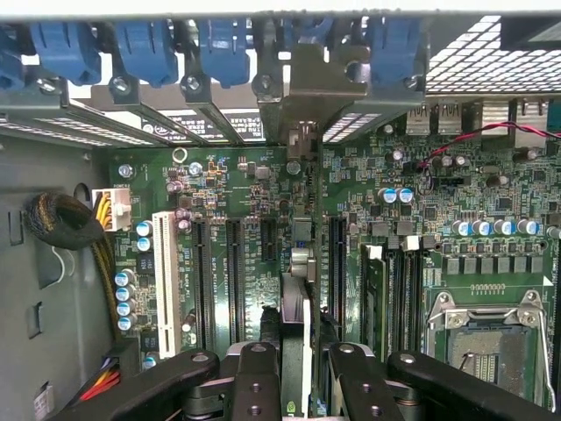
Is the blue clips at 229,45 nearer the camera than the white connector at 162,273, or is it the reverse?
Should be the blue clips.
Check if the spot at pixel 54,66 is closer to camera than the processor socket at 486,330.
Yes.
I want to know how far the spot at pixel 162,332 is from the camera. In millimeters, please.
201 millimeters or so.
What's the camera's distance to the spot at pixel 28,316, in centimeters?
It's roughly 14.8 centimeters from the lens.
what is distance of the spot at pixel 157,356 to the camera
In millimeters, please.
About 211 millimeters from the camera.
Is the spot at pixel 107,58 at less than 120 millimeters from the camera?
Yes.
